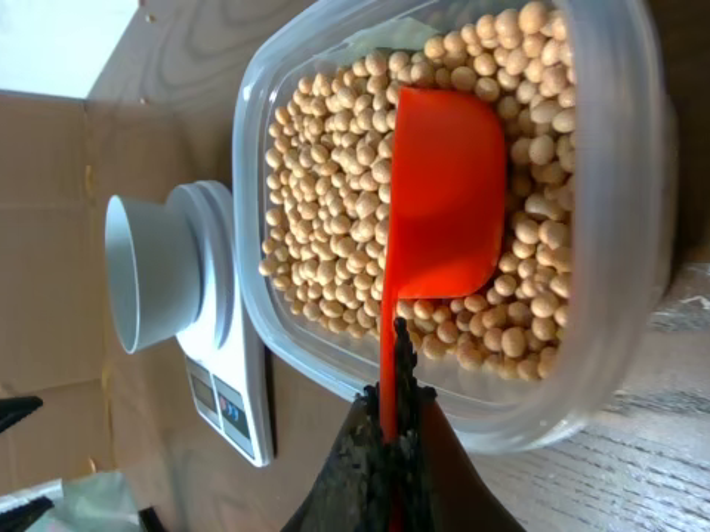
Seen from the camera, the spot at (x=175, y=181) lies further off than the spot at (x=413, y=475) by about 46.9 cm.
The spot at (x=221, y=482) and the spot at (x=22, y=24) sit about 65.7 cm from each other.
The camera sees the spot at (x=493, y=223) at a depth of 12.0 cm.
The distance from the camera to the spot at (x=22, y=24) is 67.1 cm.
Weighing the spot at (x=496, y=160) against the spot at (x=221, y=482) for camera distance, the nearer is the spot at (x=496, y=160).
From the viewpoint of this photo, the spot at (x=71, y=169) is 104.3 cm away.
